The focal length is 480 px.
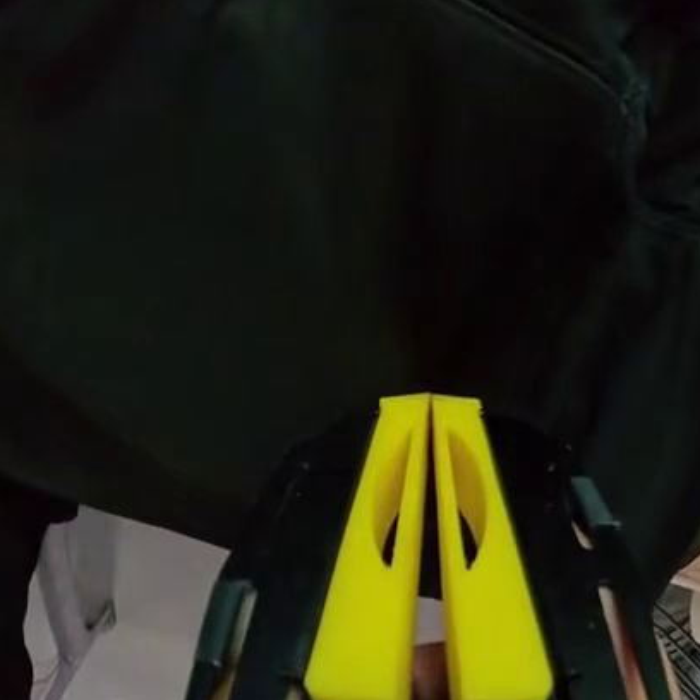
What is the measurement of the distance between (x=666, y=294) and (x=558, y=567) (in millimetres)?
154

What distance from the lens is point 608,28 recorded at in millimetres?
131

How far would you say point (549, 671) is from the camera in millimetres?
52

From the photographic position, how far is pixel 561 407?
183 millimetres

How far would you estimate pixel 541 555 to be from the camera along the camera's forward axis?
6.9 centimetres

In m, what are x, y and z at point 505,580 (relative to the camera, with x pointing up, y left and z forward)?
(-0.036, -0.024, 0.066)

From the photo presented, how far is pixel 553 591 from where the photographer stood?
0.063 m

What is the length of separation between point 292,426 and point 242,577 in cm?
10.3

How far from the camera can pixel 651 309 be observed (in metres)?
0.172

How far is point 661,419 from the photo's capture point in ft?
0.589

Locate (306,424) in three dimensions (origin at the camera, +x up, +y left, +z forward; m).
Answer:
(-0.027, 0.017, 0.176)

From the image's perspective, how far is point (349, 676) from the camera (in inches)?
2.21

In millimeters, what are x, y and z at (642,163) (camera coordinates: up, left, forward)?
(82, -117, 168)

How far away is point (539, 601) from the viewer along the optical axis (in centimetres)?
6.2
